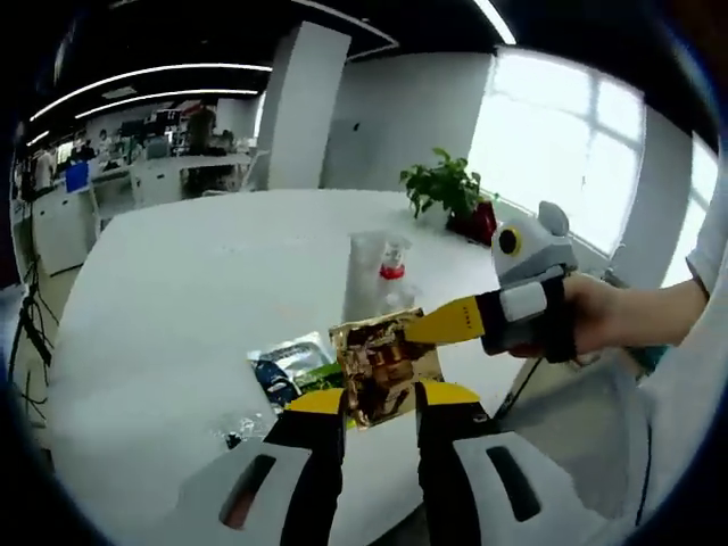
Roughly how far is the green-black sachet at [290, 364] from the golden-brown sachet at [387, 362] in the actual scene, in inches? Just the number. 8.4
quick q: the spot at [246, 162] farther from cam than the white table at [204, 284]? Yes
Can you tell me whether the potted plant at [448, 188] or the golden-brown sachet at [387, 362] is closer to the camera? golden-brown sachet
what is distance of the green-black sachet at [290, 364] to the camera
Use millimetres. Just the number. 303
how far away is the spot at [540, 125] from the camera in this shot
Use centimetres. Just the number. 153.0
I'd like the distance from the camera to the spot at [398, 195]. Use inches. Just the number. 59.6
